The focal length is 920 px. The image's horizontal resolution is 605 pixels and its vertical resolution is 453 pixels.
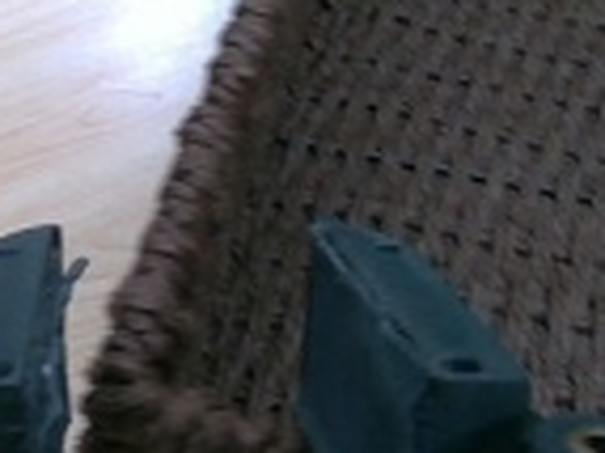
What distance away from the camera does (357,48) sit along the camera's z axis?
345 millimetres

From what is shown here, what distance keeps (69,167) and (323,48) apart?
10.4 cm

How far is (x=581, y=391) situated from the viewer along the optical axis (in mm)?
263

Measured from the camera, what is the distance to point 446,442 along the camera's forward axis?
0.261 feet

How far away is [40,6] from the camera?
1.160 feet

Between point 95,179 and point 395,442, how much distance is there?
0.228 m

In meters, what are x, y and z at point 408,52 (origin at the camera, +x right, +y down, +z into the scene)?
(0.035, -0.062, 0.348)

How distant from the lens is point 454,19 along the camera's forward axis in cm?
36.6

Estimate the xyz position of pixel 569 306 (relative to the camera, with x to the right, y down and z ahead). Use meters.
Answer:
(0.073, 0.023, 0.282)

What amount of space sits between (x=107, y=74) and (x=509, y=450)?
27.7 cm

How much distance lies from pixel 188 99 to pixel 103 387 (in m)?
0.211

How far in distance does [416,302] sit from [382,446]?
0.014 meters

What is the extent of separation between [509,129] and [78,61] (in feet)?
0.500

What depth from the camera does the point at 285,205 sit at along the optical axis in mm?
290

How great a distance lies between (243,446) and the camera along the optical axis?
0.108 m

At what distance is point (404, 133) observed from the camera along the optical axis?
32.0 cm

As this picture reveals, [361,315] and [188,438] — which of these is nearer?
[361,315]

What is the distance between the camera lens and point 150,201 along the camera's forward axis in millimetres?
293

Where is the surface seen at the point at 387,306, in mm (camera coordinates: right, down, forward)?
(7, 8, 90)
